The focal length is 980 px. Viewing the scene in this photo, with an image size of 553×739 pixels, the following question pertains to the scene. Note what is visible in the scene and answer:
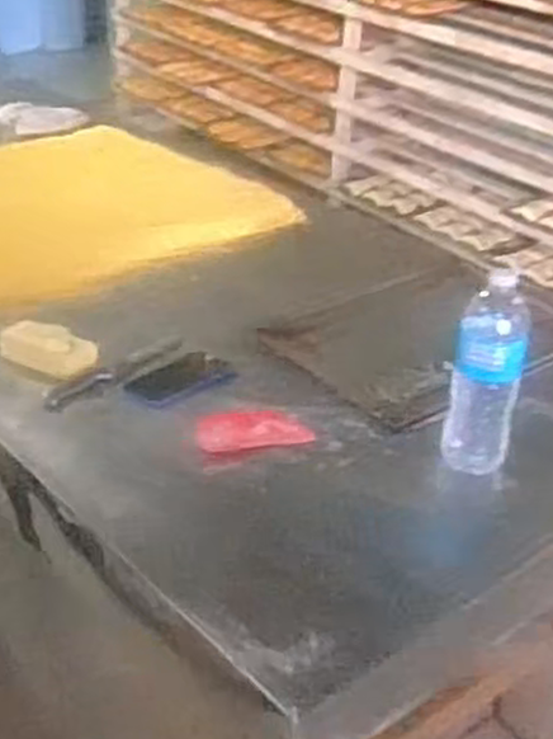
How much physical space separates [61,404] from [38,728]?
652 mm

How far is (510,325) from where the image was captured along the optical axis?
1.168 metres

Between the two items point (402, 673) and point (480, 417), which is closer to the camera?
point (402, 673)

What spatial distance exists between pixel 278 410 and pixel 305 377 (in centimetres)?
13.5

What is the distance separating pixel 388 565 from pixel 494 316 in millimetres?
319

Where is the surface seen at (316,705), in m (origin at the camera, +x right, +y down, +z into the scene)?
(0.038, 0.324, 0.925)

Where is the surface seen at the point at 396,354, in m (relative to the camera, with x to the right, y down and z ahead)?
(0.187, -0.020, 1.542)

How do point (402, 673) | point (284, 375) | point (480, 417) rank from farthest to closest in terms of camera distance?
point (284, 375), point (480, 417), point (402, 673)

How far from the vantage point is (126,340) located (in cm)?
150.6

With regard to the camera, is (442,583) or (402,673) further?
(442,583)

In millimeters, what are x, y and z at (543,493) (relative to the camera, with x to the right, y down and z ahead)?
(395, 186, 1452)

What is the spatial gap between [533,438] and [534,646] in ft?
1.779

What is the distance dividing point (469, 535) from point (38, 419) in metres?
0.595

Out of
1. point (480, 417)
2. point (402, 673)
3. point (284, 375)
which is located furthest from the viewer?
point (284, 375)

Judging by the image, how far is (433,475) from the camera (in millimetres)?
1291

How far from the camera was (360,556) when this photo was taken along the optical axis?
1110 mm

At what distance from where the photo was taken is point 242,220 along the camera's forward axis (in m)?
1.949

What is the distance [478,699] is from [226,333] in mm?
833

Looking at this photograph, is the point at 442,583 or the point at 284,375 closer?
the point at 442,583

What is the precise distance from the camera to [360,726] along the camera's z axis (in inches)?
40.38

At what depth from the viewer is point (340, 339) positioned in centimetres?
152.1

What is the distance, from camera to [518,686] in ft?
5.808

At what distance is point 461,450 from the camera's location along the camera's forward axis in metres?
1.256
